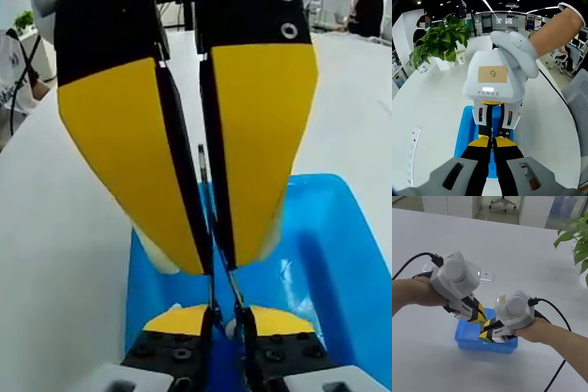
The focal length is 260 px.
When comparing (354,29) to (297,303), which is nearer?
(297,303)

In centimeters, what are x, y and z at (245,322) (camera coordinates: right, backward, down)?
(1.8, -9.3, 5.1)

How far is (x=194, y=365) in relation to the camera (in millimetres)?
64

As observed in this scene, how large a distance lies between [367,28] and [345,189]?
2.223 meters

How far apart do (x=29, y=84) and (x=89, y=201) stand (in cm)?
84.0

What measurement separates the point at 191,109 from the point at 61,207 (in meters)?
0.186

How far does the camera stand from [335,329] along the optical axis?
0.122 metres

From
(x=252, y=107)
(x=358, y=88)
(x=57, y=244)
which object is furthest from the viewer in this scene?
(x=358, y=88)

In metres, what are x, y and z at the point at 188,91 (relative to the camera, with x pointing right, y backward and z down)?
(-0.014, -0.340, -0.145)

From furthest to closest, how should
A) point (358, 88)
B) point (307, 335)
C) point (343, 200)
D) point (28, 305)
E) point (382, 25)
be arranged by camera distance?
point (382, 25)
point (358, 88)
point (28, 305)
point (343, 200)
point (307, 335)

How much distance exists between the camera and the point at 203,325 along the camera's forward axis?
3.51 inches

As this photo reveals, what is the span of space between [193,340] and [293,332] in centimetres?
3.5

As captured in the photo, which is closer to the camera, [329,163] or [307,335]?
[307,335]

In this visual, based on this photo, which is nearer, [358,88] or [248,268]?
[248,268]

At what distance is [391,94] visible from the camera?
1.052ft

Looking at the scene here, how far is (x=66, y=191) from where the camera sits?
0.746 feet

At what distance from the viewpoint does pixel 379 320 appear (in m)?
0.092

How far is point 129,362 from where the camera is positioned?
0.212ft

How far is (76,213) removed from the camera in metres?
0.208

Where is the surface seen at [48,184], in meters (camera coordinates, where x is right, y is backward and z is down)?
(-0.154, -0.238, -0.011)

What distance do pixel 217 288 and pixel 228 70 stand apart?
0.136m

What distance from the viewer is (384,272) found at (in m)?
0.094

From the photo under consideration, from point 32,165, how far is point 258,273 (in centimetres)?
27.4
